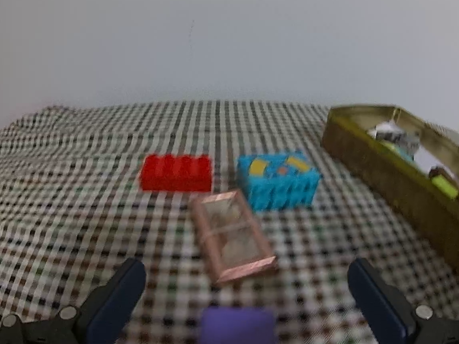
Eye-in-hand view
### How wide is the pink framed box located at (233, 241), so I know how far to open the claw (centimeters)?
About 4.3 cm.

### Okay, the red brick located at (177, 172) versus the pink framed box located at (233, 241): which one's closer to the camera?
The pink framed box is nearer the lens.

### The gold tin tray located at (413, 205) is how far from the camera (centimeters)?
I'd say 19.5 cm.

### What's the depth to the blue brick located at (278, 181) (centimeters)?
About 18.8 cm from the camera.

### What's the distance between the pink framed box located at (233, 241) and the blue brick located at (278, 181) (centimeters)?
Best guess: 6.0 cm.

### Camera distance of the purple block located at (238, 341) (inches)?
Maybe 4.1 in.

